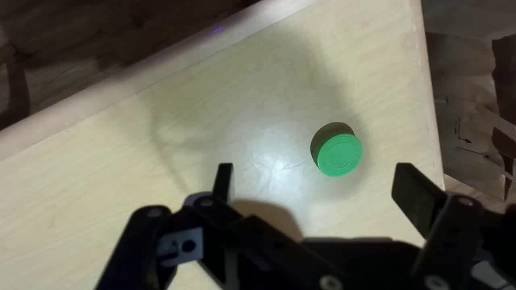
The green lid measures 2.8 in across.
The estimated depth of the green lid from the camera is 16.6 in.
